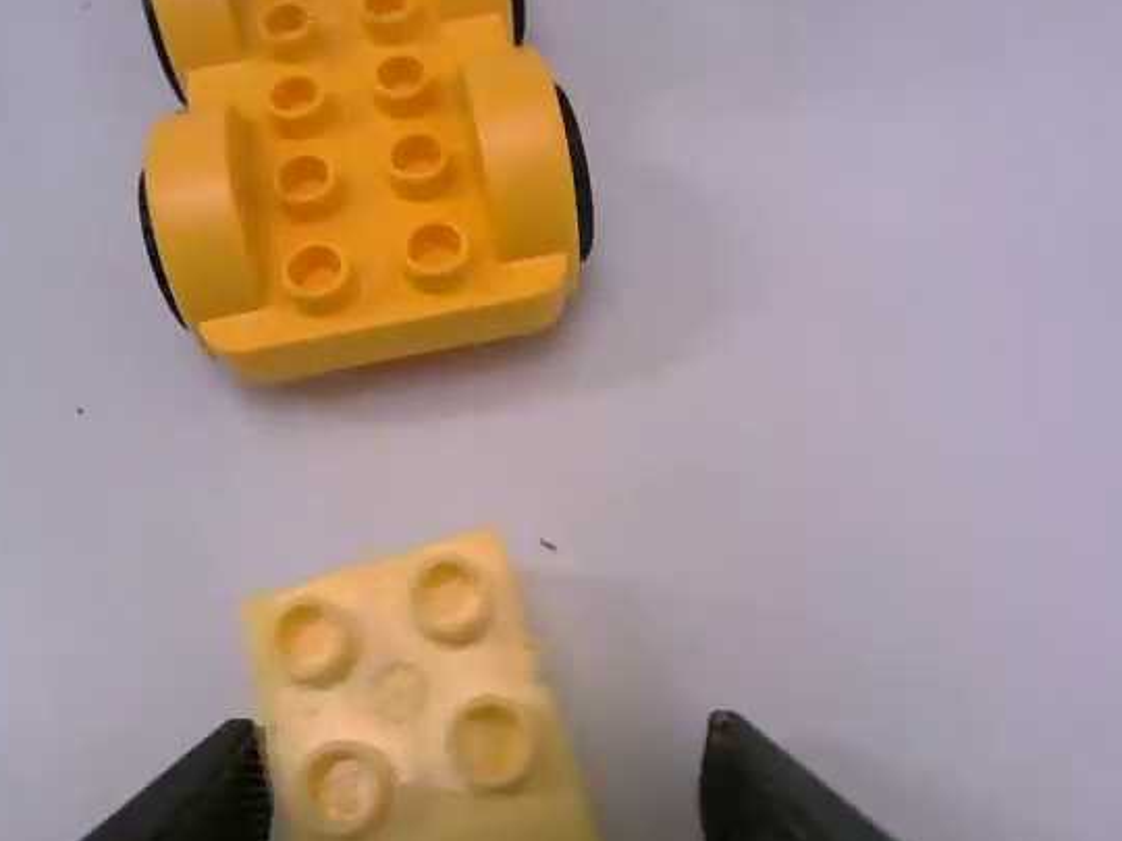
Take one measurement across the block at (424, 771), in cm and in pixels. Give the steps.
True size: about 3.1 cm
Endpoints: (276, 810), (566, 734)
Size in pixels = sqrt((566 - 276)^2 + (810 - 734)^2) = 300 px
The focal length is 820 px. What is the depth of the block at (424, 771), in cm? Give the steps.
Depth = focal length * true size / size in pixels = 820 * 3.1 / 300 = 8.5 cm
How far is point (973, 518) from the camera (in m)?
0.113
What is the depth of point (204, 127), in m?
0.107
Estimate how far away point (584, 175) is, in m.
0.113
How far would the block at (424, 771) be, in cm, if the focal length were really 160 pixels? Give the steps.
Depth = focal length * true size / size in pixels = 160 * 3.1 / 300 = 1.7 cm
